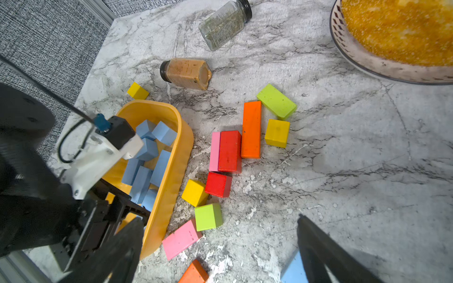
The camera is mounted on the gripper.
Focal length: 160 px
### Which item is closer to the fingertips of the robot's gripper, the yellow cube at 277,131 or the long blue block at 134,163?
The yellow cube

### Does the straight-line distance between the gripper's fingertips and the yellow tray at 137,111 exceed 0.58m? Return a boolean.
False

